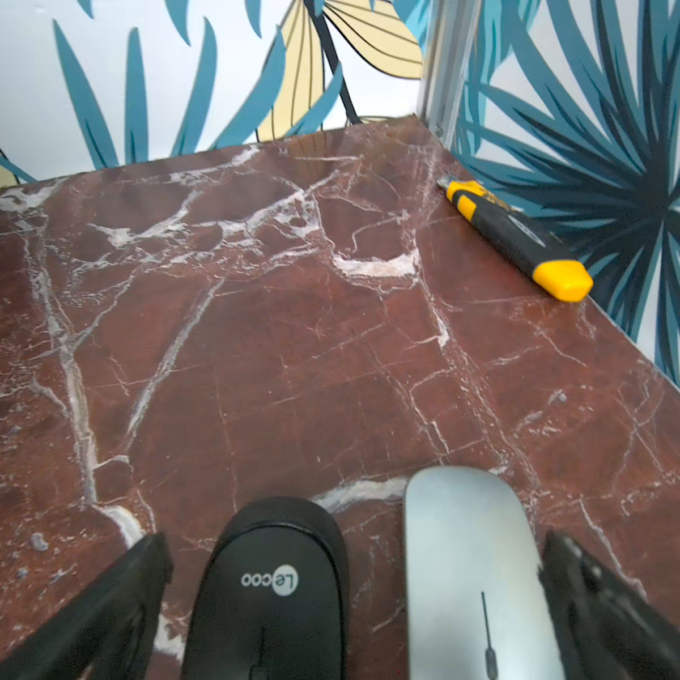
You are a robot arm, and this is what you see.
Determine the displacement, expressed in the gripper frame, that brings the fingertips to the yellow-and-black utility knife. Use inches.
4.7 inches right, 0.9 inches up, 8.6 inches forward

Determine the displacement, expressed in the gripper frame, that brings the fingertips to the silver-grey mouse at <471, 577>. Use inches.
1.8 inches right, 2.4 inches down, 1.3 inches forward

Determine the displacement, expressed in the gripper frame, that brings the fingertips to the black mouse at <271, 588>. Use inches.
1.2 inches left, 2.1 inches down, 1.0 inches forward

